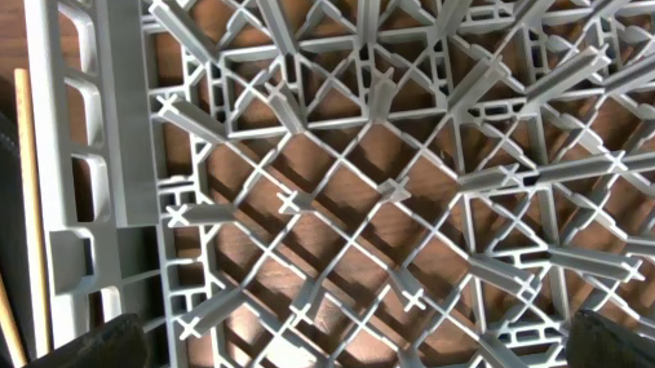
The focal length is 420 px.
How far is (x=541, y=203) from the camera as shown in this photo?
271 millimetres

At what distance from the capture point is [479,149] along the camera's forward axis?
0.913ft

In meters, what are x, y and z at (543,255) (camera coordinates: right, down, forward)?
(0.142, 0.047, 0.265)

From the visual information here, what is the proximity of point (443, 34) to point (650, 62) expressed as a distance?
0.12 m

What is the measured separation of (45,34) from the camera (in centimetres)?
20.4

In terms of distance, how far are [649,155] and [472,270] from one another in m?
0.12

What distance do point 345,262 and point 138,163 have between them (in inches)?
5.70

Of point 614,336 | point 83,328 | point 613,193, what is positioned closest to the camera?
point 614,336

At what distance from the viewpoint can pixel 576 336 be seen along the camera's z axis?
0.09 metres

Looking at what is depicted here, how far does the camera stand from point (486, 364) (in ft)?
0.89

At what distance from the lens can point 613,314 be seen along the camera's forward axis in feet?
0.87

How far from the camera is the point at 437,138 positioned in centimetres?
27.9

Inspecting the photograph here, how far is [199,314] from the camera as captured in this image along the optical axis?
214 millimetres

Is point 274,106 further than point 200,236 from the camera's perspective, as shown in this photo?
No

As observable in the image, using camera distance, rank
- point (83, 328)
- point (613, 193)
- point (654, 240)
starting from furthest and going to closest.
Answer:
point (613, 193) > point (654, 240) > point (83, 328)

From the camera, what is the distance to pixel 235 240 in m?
0.29

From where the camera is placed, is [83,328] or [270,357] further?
[270,357]

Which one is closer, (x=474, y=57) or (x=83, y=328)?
(x=83, y=328)

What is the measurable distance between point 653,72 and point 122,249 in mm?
321

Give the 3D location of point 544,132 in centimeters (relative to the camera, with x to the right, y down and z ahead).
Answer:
(14.8, -3.5, 27.6)

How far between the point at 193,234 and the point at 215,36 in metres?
0.14

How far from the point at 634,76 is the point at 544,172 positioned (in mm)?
76

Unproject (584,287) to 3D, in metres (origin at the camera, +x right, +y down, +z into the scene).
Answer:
(0.172, 0.069, 0.267)
